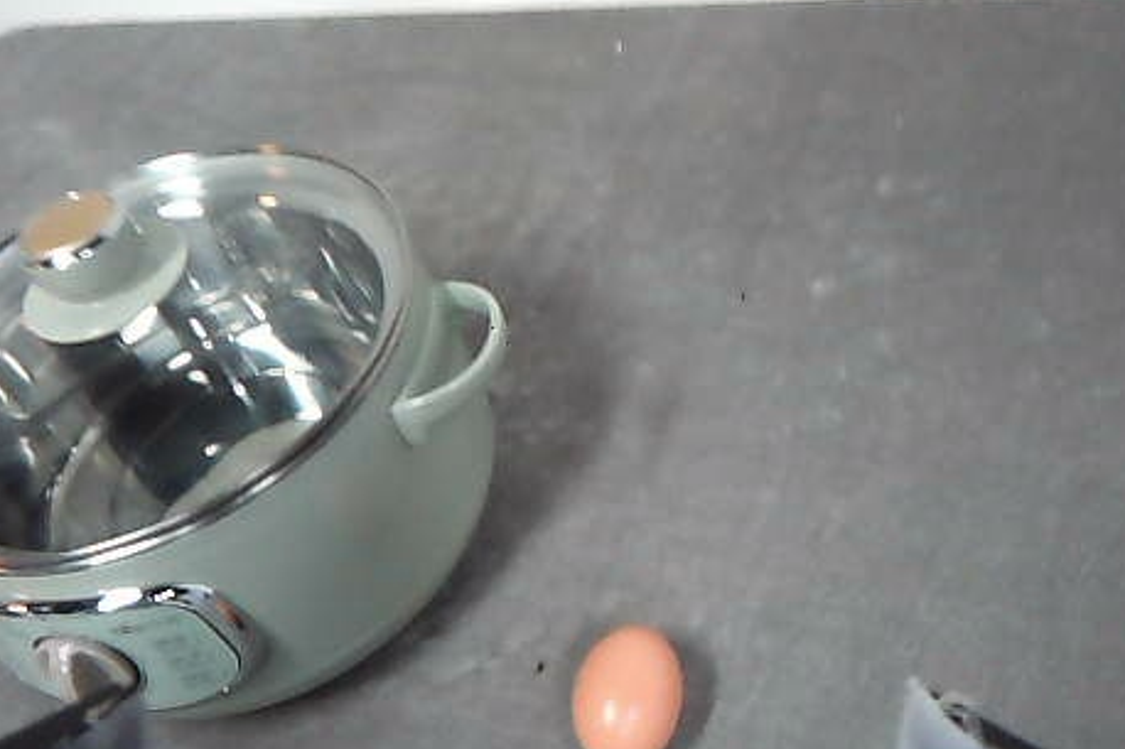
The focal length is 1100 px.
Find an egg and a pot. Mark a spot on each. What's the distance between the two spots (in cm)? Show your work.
Egg: at (632, 674), depth ≈ 42.3 cm
Pot: at (182, 440), depth ≈ 55.7 cm
Difference across the image ≈ 23.6 cm
Depth difference = 55.7 - 42.3 = 13.4 cm
Straight-line distance = √(difference across the image² + depth difference²) = √(23.6² + 13.4²) = 27.1 cm
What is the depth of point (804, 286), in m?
0.569
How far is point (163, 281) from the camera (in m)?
0.432
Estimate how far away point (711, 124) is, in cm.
67.0
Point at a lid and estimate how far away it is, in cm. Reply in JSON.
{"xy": [141, 362], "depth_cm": 53.0}
